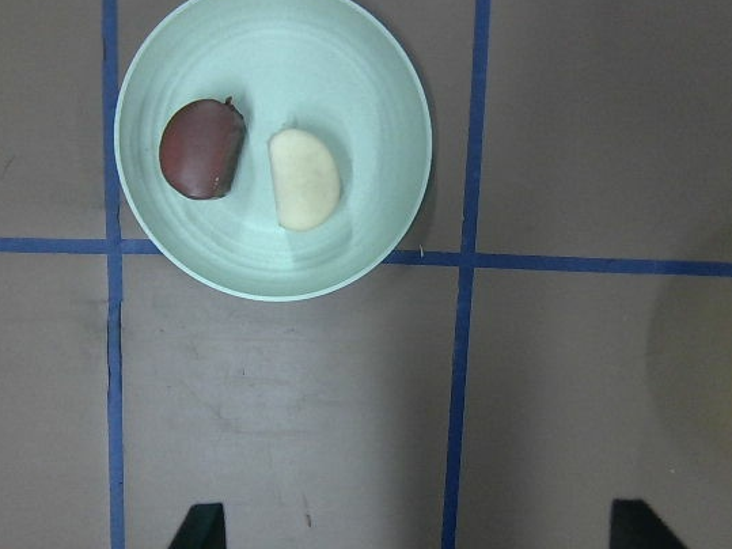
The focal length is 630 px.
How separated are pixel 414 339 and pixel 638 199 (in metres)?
0.181

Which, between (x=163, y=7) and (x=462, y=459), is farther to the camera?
(x=462, y=459)

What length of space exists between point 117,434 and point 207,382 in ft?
0.248

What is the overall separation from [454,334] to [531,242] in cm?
8.3

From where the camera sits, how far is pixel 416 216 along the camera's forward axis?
0.431 metres

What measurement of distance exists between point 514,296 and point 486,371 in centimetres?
5.6

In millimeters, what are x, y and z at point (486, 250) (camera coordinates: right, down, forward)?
(83, -16, 434)

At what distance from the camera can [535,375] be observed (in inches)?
17.53

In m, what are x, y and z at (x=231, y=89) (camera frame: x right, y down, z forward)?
(-0.089, -0.122, 0.416)

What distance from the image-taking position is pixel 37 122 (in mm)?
420

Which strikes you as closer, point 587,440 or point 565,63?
point 565,63

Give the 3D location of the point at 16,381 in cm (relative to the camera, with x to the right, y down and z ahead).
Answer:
(-24.6, 7.5, 44.2)

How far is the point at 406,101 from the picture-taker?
15.93 inches

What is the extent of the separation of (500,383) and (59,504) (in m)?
0.332

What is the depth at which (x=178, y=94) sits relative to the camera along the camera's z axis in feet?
1.359

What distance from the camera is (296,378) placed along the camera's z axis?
44.4 centimetres

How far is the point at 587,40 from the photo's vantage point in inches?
16.43

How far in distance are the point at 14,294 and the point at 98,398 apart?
0.092 m

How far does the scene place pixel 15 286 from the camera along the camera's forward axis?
0.433m

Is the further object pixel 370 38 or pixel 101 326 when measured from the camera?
pixel 101 326

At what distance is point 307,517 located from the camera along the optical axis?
457 mm
